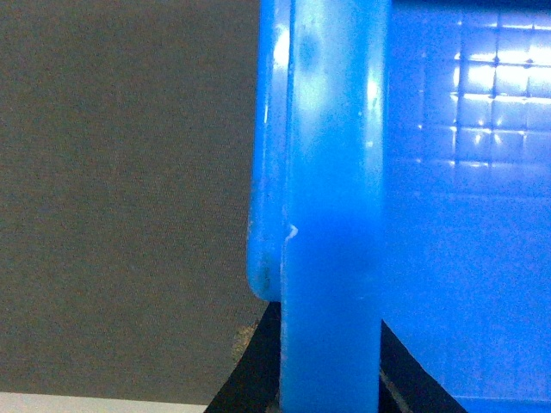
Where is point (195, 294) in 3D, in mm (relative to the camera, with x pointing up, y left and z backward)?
(-61, 65, -263)

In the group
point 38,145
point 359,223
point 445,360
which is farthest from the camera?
point 38,145

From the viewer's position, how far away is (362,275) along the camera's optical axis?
62 millimetres

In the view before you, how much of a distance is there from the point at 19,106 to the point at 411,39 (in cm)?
29.5

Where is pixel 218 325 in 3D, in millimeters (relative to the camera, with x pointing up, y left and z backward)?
(-84, 48, -261)

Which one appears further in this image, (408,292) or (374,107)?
(408,292)

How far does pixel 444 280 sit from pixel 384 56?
0.646 ft

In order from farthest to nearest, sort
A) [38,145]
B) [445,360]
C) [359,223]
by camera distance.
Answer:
1. [38,145]
2. [445,360]
3. [359,223]

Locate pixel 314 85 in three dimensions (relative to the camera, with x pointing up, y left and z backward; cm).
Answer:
(2.4, -0.6, -6.3)

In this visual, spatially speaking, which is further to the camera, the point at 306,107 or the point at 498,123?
the point at 498,123

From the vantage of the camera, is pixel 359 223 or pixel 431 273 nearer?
pixel 359 223

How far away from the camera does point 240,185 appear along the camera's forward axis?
0.26m

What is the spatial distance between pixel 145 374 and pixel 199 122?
199 millimetres

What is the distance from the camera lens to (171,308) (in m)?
0.26

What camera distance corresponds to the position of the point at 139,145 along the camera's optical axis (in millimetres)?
269

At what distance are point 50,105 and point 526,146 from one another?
34.4cm

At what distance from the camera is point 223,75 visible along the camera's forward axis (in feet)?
0.89

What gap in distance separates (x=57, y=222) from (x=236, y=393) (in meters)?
0.27

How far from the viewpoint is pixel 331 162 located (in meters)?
0.06

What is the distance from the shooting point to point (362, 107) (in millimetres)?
63

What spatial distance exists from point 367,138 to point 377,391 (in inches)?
2.03

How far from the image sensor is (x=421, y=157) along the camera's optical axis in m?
0.22

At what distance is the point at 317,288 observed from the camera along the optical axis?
0.204 feet
